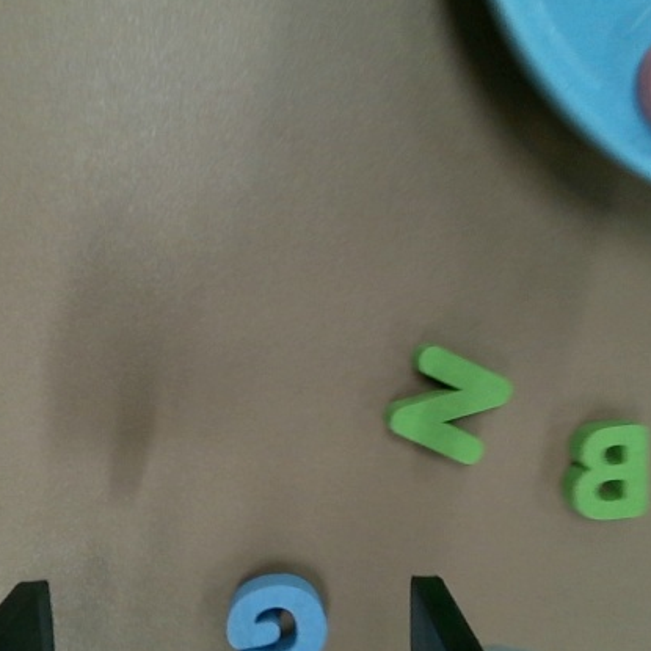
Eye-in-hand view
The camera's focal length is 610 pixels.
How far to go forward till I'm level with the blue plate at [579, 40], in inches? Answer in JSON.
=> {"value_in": 1.2}
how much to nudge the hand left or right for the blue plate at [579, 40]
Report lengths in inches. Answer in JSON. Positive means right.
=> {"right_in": 4.0}
